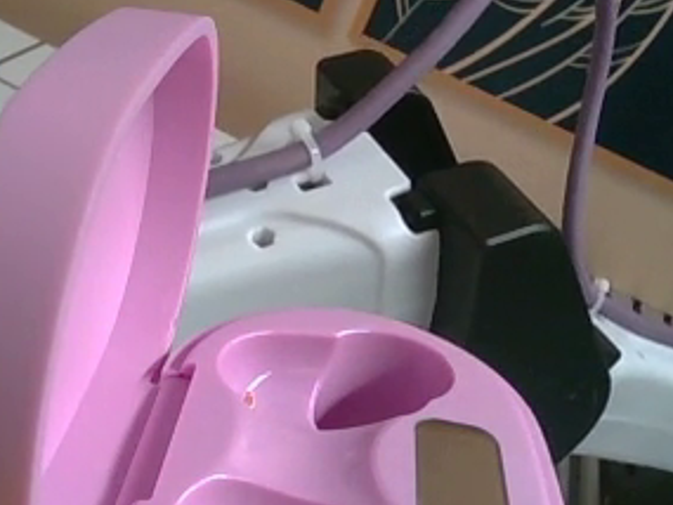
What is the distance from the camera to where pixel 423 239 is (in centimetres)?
23.1

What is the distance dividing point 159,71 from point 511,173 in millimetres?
766

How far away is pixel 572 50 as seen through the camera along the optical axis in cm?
76.5

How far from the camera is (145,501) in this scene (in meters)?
0.076

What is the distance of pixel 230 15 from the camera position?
822 millimetres

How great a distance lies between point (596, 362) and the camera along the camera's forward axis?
0.275m

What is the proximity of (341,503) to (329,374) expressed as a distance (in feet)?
0.084

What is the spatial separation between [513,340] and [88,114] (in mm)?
194

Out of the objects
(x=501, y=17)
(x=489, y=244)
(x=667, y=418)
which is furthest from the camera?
(x=501, y=17)

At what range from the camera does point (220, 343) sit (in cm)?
9.8

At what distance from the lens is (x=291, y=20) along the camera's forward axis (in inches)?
31.90

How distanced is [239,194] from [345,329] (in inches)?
5.31

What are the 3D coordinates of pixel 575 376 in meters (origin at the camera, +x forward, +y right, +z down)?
(0.274, 0.069, 0.036)

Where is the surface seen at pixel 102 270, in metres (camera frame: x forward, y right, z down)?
(0.097, -0.024, 0.002)

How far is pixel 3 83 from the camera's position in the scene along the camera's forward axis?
72.3 centimetres

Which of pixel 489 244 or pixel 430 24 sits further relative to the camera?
pixel 430 24

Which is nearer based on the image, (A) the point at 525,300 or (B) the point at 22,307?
(B) the point at 22,307

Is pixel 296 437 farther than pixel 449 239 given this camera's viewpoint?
No

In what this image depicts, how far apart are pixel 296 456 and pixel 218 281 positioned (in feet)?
0.446

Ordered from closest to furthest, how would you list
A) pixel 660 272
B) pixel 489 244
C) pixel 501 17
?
pixel 489 244 → pixel 501 17 → pixel 660 272

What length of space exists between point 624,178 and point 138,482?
0.769 metres

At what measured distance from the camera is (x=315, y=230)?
228 millimetres

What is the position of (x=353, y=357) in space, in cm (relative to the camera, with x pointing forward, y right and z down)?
(10.5, 0.2, 1.2)
